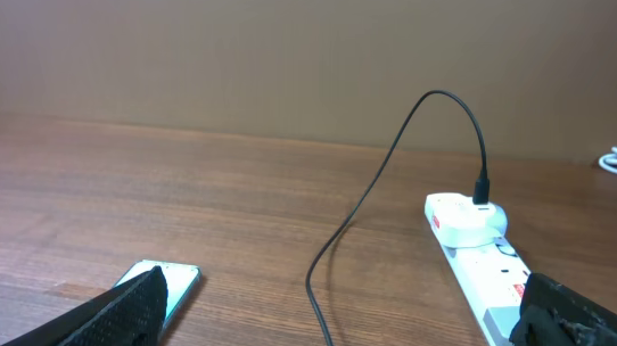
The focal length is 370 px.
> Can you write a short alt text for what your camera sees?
A black cable arches over a wooden table and plugs into a white power strip, with dark gripper fingers at the lower corners.
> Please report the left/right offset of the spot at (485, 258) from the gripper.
Right by 13.0 cm.
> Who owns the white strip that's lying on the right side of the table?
I can't tell who owns it from this photo.
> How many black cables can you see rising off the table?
Just one.
